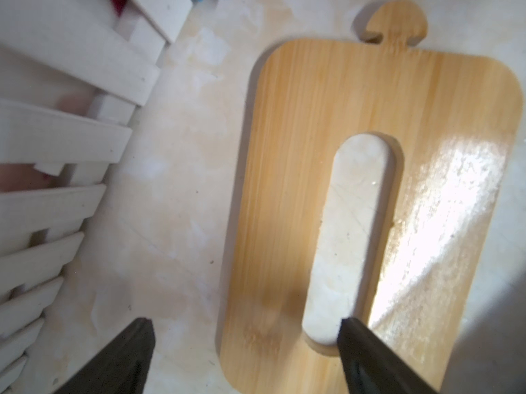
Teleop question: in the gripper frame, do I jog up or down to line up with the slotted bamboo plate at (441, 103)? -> Up
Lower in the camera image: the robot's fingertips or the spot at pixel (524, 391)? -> The spot at pixel (524, 391)
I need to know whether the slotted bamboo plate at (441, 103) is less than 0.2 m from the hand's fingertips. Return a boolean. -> True
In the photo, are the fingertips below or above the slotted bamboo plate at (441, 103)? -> Below
